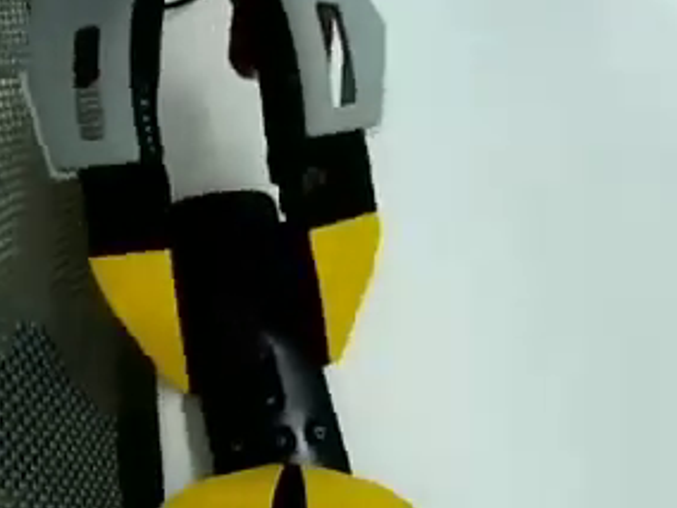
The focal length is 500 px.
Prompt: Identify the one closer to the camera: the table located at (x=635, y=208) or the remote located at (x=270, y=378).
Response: The remote

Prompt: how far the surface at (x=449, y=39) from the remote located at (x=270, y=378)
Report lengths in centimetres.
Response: 21.4 cm

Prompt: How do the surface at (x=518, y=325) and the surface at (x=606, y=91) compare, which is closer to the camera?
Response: The surface at (x=518, y=325)

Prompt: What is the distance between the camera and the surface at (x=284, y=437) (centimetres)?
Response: 14.0 cm

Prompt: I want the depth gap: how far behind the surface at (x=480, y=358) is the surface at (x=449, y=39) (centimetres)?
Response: 9.1 cm

